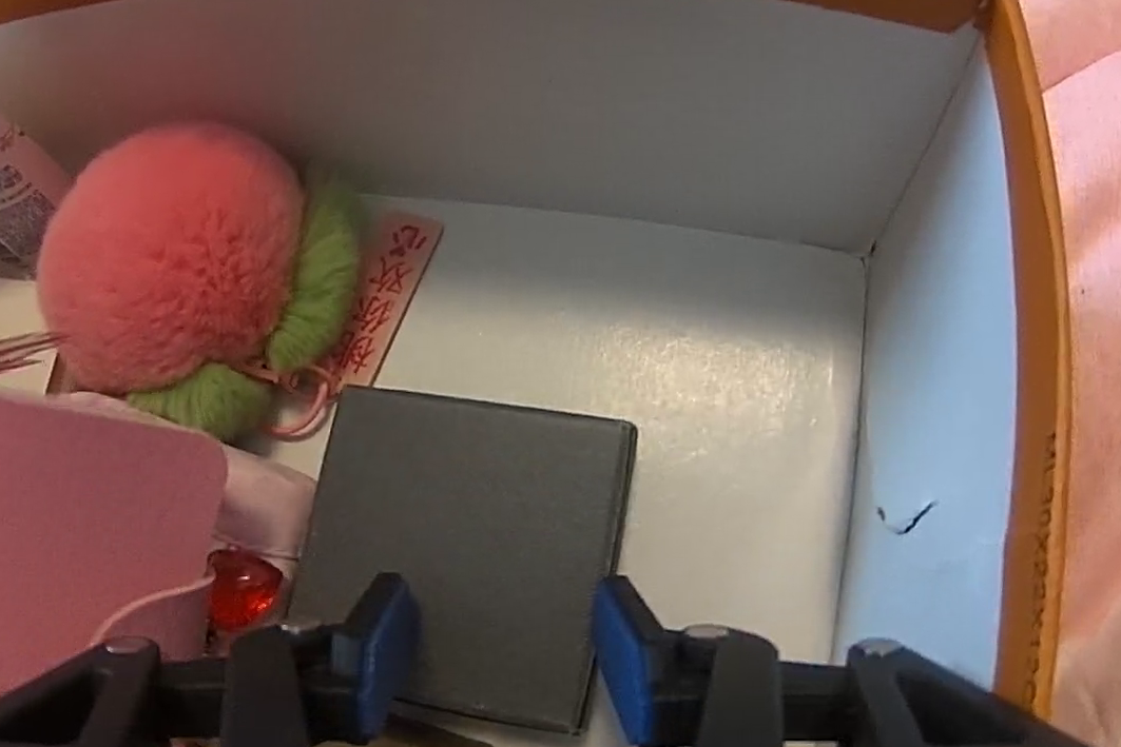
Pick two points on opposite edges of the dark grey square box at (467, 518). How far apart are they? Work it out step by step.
True size ~ 7.2 cm
Edges: (428, 707), (492, 403)
Size in pixels = sqrt((492 - 428)**2 + (707 - 403)**2) = 311 px
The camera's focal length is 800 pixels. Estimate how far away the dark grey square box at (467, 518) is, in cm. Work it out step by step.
Depth = focal length * true size / size in pixels = 800 * 7.2 / 311 = 18.5 cm
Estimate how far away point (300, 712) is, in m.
0.080
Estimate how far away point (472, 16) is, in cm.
15.5
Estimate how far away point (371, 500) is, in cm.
18.2
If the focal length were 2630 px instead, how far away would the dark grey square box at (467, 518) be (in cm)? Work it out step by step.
Depth = focal length * true size / size in pixels = 2630 * 7.2 / 311 = 60.9 cm
